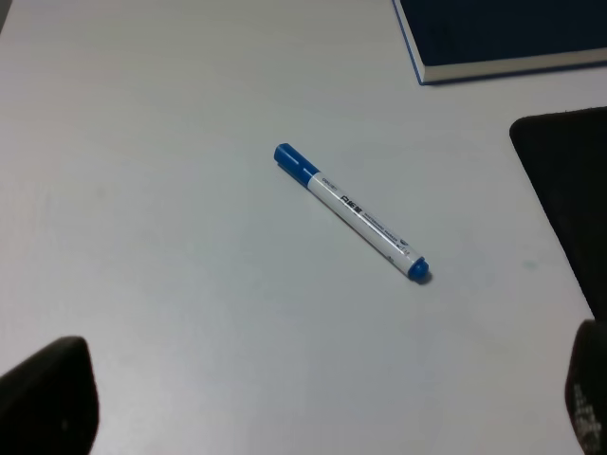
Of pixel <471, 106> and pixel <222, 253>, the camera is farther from pixel <471, 106>.
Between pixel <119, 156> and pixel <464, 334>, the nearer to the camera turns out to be pixel <464, 334>.
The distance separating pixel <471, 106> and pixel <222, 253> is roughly 23.0 centimeters.
